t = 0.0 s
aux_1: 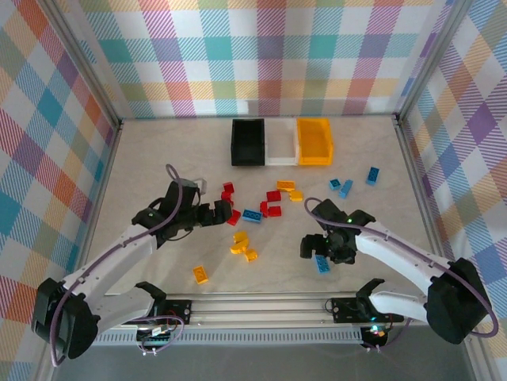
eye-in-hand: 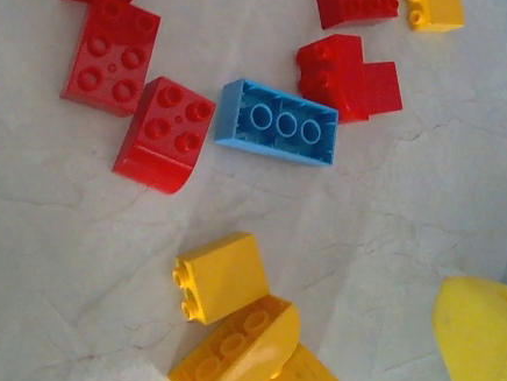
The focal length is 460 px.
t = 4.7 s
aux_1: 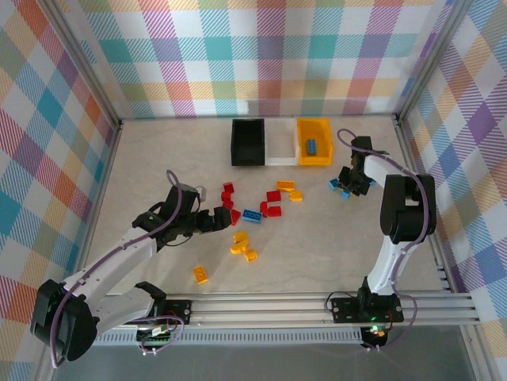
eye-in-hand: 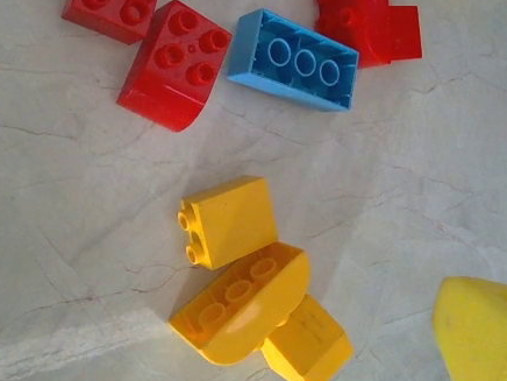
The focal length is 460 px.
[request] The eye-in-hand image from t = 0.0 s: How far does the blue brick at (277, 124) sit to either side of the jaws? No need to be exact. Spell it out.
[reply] Four centimetres to the right.
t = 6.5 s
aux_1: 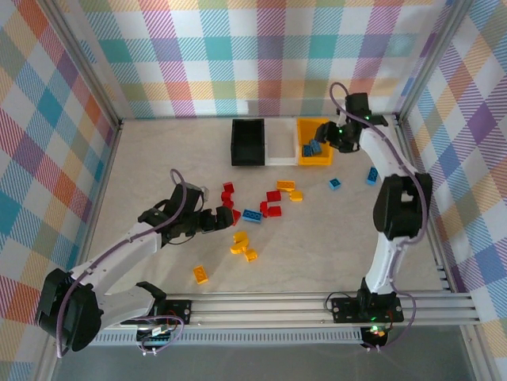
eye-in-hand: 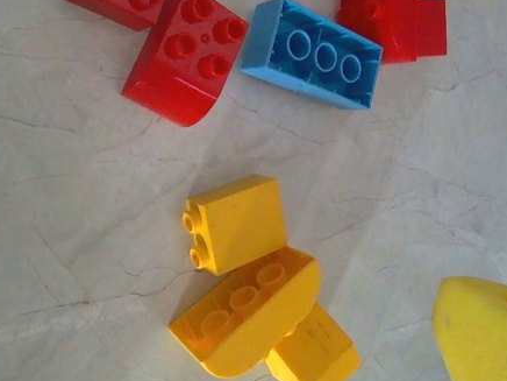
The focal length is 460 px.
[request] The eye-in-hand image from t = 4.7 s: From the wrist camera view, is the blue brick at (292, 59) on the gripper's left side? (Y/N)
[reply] N.
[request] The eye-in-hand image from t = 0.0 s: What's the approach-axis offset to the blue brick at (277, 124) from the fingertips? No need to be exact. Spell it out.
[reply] Fourteen centimetres.
